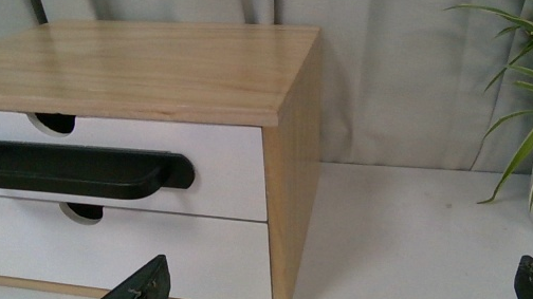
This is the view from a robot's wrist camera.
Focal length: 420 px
The drawer at (226, 150) is positioned to the gripper's left.
The forward offset of the drawer at (226, 150) from the gripper's fingertips along the gripper's axis is 0.19 metres.
